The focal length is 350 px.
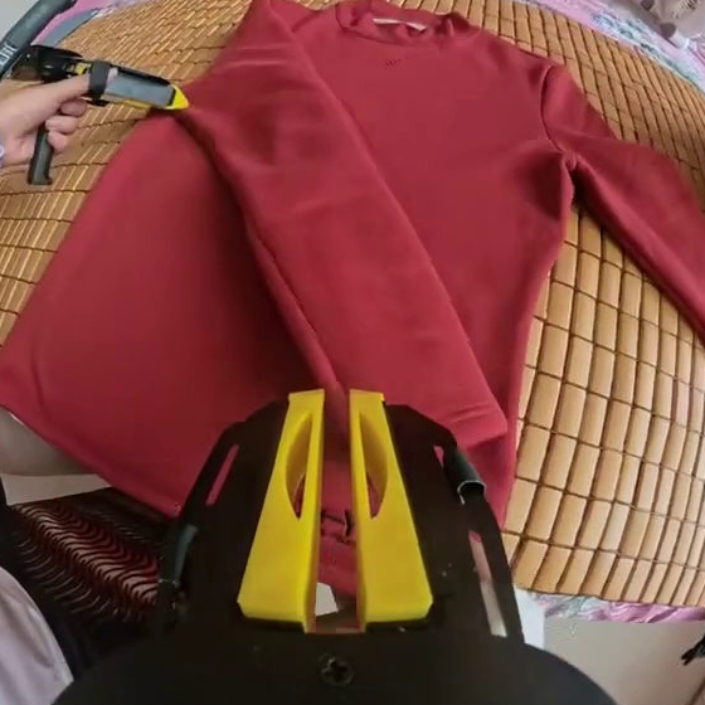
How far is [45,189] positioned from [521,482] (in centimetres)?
65.3

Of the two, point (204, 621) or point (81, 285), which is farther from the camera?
point (81, 285)

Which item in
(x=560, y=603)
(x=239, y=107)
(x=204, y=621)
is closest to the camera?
(x=204, y=621)

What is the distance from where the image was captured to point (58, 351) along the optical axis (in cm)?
28.0

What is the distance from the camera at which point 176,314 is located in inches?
11.05

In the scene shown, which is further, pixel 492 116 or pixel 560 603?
pixel 492 116

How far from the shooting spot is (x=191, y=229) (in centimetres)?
29.9

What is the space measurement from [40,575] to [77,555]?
59 mm

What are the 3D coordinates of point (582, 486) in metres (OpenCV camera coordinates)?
(0.188, 0.102, 0.236)

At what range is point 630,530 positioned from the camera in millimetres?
223

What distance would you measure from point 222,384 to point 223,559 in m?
0.218

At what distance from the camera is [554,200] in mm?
277

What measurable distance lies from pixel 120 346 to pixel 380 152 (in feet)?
0.992

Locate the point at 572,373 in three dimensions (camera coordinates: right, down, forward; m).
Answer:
(0.181, 0.013, 0.258)

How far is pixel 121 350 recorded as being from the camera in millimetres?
277

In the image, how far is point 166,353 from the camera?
0.273 metres

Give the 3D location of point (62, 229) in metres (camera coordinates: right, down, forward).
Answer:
(-0.344, -0.159, 0.324)

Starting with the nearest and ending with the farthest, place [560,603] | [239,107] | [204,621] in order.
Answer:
1. [204,621]
2. [560,603]
3. [239,107]

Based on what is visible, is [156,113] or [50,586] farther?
[156,113]

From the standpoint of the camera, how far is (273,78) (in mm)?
309

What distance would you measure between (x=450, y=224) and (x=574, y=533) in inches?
10.86

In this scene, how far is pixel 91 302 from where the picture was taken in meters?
0.290

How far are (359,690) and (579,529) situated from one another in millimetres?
282
